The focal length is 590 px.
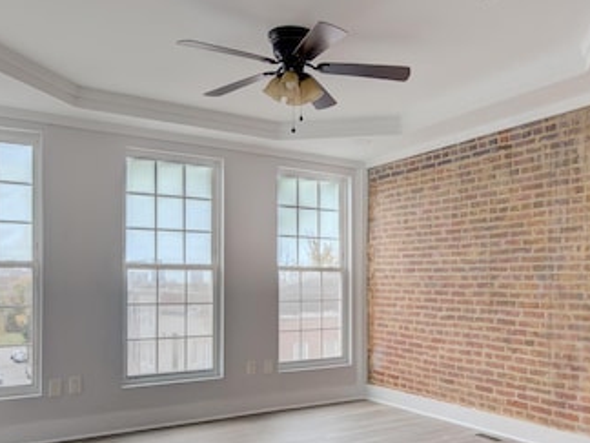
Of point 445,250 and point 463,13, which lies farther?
point 445,250

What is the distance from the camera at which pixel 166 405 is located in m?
5.12

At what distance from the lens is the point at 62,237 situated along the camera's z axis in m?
4.92

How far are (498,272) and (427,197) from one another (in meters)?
1.13

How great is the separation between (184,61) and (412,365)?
3306mm

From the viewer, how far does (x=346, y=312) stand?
617cm

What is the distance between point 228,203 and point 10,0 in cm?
257

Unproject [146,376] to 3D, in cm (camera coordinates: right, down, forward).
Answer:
(-124, 133, 513)

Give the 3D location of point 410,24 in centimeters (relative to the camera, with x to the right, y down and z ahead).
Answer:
(66, -108, 337)

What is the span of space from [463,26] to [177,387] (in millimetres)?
3683

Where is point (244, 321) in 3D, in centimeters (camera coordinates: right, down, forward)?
(-45, 95, 556)

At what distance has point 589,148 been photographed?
3.88m

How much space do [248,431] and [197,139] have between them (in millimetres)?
2549

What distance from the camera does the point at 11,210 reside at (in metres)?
4.86

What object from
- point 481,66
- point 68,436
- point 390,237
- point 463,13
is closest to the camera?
point 463,13

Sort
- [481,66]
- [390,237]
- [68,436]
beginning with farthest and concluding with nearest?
[390,237] > [68,436] > [481,66]

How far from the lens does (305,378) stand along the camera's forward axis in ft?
18.9

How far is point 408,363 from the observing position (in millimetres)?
5515

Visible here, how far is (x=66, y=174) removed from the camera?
4.98 meters

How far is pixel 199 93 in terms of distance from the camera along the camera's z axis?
477cm

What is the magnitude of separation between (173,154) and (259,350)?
1.93m

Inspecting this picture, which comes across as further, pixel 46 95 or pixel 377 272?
pixel 377 272

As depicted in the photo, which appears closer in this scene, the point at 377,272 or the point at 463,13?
the point at 463,13
